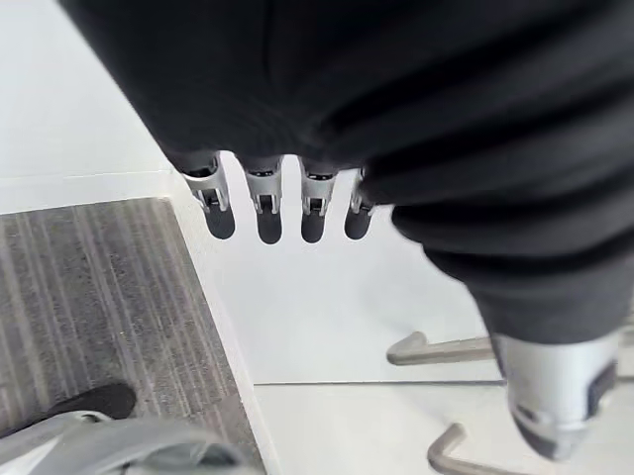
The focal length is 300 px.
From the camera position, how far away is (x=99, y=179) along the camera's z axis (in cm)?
52.3

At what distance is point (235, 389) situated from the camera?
0.56m

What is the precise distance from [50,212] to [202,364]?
1.204ft

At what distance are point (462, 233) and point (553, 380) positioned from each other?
0.172 ft

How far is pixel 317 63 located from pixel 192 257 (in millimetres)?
602

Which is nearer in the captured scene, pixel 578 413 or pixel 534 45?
pixel 534 45

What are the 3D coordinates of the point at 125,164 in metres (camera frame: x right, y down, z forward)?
(-0.339, -0.139, 0.515)

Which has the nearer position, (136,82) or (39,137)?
(136,82)

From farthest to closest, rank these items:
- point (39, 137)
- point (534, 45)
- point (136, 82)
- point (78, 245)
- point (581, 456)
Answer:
1. point (78, 245)
2. point (39, 137)
3. point (581, 456)
4. point (136, 82)
5. point (534, 45)

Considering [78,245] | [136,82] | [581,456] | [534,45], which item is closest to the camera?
[534,45]

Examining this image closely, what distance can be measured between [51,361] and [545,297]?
61.1 cm

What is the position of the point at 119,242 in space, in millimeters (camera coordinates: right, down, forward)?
(-366, -5, 541)

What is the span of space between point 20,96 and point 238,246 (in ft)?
0.89

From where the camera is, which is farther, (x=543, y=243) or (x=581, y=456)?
(x=581, y=456)

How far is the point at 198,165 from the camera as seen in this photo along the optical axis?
0.10m

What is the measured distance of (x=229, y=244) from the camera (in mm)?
462

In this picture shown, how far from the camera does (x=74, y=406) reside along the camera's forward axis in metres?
0.43

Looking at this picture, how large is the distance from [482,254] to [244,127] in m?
0.07

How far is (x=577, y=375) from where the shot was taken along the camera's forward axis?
7.9cm

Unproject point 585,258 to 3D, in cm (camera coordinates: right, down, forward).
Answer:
(5.4, 0.3, 6.2)

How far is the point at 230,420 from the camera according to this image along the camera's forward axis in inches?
21.48

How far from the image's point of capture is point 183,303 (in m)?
0.56

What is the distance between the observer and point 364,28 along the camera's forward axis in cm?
4.9
